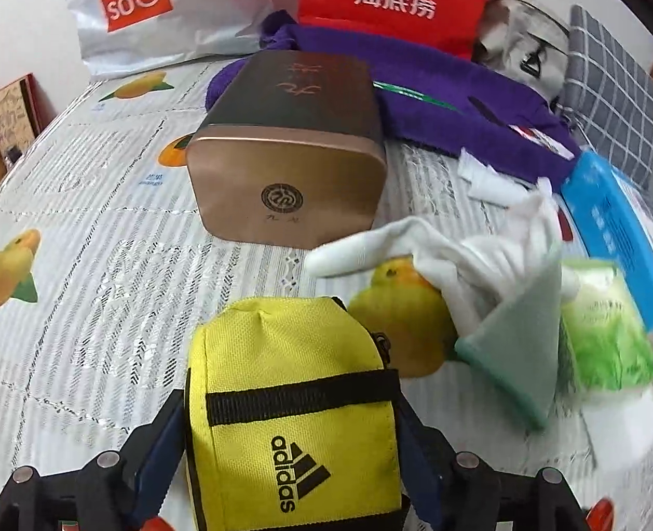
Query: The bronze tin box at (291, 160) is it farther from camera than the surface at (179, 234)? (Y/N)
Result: N.
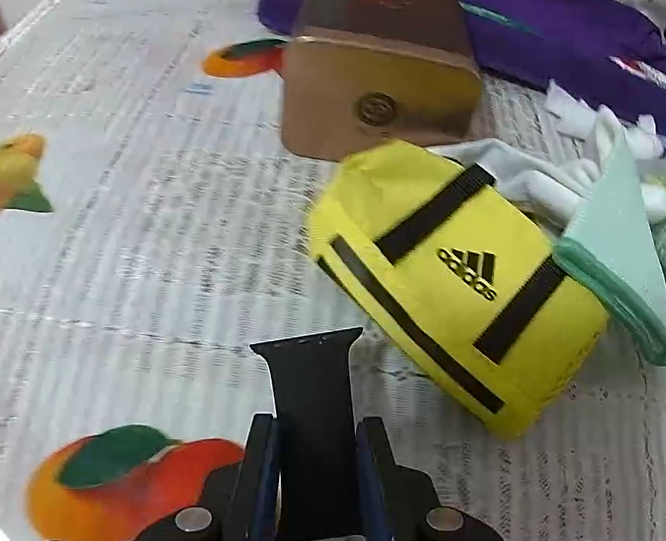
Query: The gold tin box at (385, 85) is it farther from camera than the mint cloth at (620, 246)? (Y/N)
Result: Y.
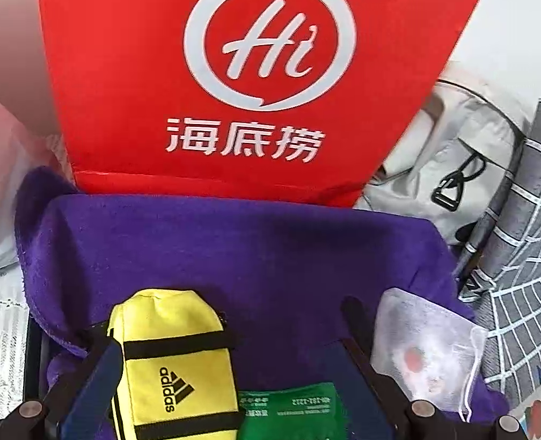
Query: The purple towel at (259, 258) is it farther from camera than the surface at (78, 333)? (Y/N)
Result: Y.
